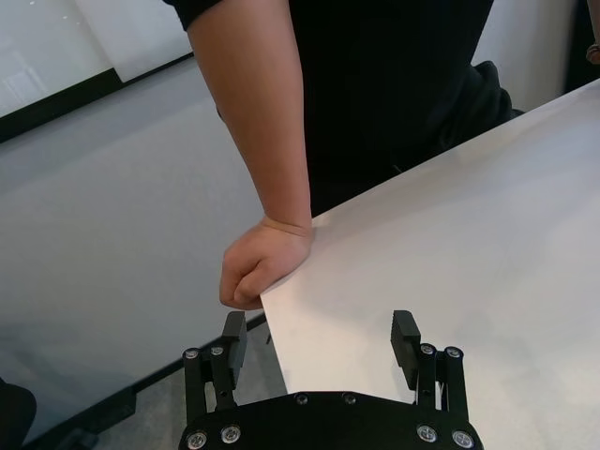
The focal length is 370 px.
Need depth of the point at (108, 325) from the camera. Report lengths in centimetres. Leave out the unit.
133.2

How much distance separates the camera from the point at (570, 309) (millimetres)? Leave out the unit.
208

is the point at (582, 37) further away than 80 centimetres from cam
Yes.

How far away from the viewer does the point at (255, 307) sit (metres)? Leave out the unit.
0.375

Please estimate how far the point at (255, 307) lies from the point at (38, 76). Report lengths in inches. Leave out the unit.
39.4

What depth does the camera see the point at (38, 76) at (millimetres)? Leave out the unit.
968

